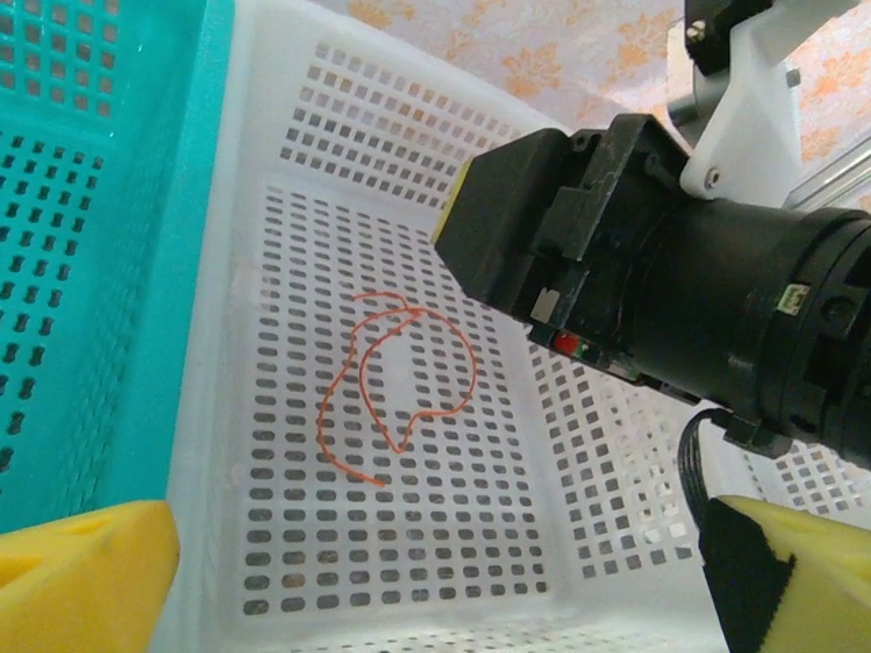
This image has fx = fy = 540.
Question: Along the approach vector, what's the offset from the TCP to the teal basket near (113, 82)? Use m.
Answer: 0.237 m.

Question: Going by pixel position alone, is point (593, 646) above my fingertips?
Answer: No.

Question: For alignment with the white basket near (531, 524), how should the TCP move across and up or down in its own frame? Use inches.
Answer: Right 2.2 in, then down 6.7 in.

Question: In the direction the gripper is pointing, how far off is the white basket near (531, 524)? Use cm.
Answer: 16.6 cm.

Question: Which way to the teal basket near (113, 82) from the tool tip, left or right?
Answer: Left.

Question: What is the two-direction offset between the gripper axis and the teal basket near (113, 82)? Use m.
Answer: Left 0.172 m, then up 0.067 m.

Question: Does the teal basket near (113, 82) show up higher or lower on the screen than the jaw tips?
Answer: Higher.

